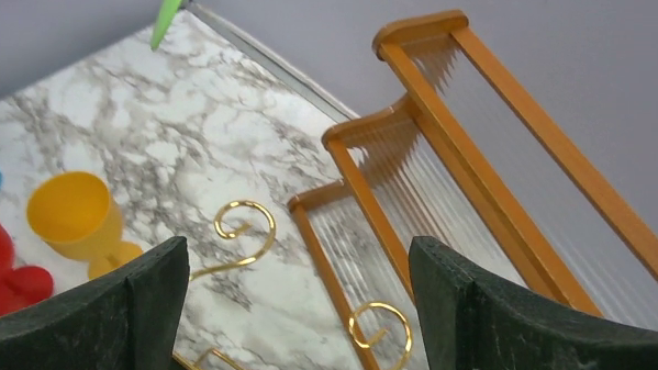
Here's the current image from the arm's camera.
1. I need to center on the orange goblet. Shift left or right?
In this image, the orange goblet sits on the gripper's left.
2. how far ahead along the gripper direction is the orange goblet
The orange goblet lies ahead of the gripper tips, along the gripper axis, by 20.7 centimeters.
